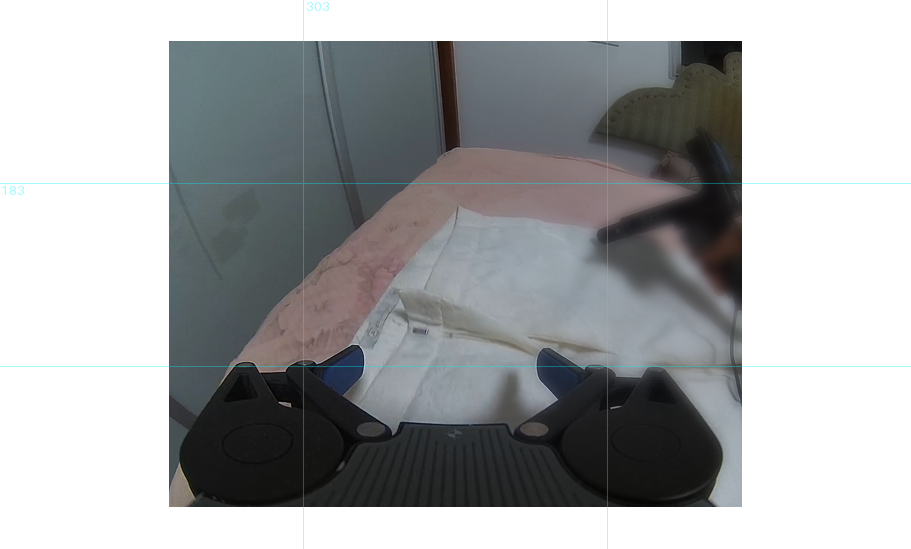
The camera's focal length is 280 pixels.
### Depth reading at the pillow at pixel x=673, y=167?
around 902 mm

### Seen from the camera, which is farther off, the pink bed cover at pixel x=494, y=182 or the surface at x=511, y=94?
the surface at x=511, y=94

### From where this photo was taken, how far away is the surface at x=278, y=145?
around 519 mm

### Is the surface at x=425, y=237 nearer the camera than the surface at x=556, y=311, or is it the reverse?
the surface at x=556, y=311

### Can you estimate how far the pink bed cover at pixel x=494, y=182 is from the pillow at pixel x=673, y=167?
around 1018 mm

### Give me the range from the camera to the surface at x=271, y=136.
around 489 mm

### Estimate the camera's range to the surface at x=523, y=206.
around 457 mm

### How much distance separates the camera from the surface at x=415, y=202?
around 472 mm

